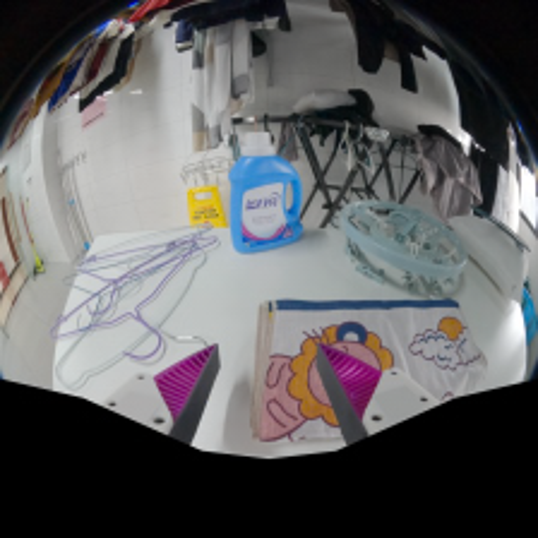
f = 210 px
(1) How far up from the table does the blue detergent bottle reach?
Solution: It stands 0.214 meters high.
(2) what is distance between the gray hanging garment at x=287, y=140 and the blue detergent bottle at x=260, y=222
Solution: It's about 0.852 meters.
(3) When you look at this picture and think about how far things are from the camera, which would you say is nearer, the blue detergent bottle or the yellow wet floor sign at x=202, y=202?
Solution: The blue detergent bottle is closest.
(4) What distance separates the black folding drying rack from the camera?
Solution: Roughly 1.403 meters from the viewpoint.
